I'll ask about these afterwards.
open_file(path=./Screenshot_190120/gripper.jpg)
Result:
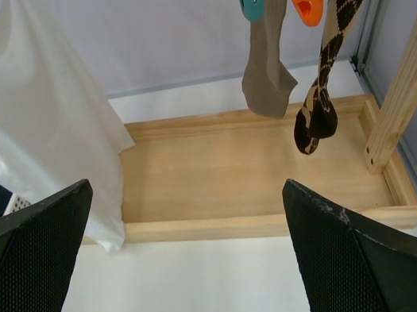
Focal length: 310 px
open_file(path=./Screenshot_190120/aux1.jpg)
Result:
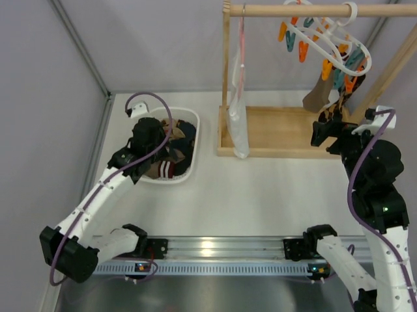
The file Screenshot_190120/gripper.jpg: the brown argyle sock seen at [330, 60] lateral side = right
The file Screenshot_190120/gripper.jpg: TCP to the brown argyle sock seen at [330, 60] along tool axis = 15.9 cm
